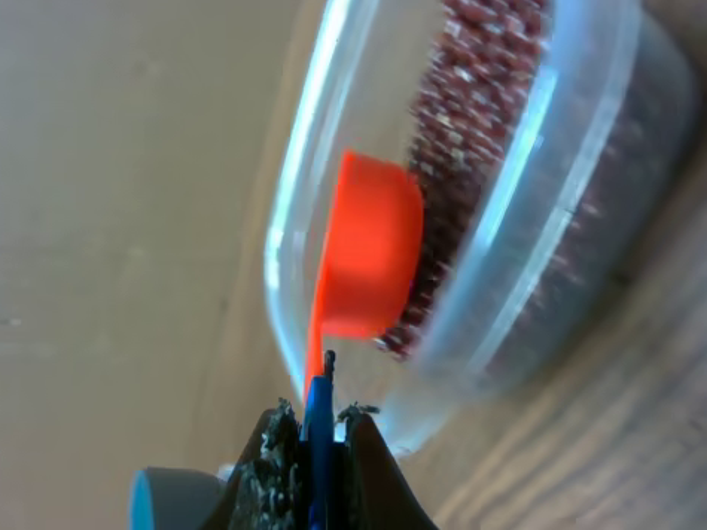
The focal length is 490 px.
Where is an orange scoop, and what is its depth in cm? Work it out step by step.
Location: (375, 247)
Opposite edges: (321, 263), (411, 281)
Apparent span = √((411 − 321)² + (281 − 263)²) = 92 px
Real span ≈ 3.0 cm
Depth = focal length × real span / apparent span = 490 × 3.0 / 92 = 16.0 cm
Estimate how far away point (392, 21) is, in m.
0.170
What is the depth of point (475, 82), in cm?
16.2
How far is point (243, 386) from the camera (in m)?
0.487
